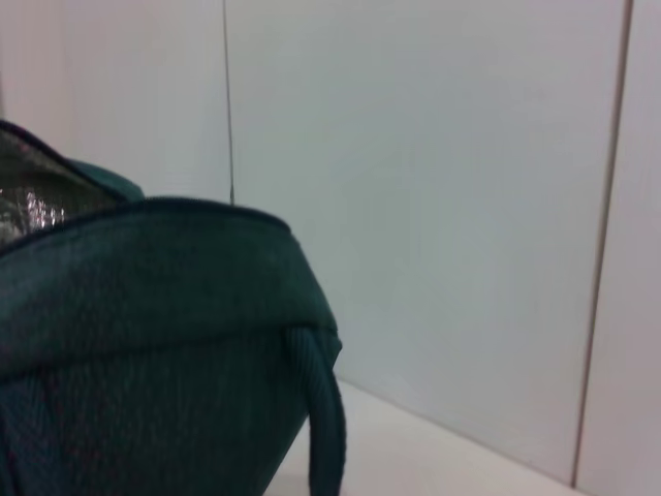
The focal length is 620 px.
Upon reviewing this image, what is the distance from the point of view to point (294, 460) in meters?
0.454

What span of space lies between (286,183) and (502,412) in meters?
0.258

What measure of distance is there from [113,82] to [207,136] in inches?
7.97

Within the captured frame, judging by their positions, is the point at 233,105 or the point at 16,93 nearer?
the point at 233,105

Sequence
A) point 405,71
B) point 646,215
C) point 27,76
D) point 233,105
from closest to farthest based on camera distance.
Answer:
point 646,215, point 405,71, point 233,105, point 27,76

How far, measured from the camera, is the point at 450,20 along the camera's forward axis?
402mm

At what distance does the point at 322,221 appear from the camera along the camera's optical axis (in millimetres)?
525

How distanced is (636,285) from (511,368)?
0.346ft

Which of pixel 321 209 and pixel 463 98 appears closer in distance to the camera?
pixel 463 98

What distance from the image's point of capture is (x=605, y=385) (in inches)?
15.16

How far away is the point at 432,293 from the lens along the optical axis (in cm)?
46.1

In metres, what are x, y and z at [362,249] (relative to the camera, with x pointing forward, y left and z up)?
(0.500, -0.020, 0.000)

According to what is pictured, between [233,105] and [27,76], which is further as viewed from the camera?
[27,76]

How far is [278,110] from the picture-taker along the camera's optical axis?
53.4 centimetres

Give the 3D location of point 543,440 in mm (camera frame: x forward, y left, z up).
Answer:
(425, -139, -128)

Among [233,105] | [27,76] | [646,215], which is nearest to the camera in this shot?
[646,215]

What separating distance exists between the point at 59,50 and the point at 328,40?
1.739 ft

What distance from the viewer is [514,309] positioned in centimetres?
41.6

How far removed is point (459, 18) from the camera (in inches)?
15.66

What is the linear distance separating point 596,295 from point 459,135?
13.3 cm

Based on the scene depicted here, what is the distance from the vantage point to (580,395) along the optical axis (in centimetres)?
39.8

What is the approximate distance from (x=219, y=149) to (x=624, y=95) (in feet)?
1.245

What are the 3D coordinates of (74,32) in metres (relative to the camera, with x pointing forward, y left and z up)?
(0.800, 0.332, 0.276)
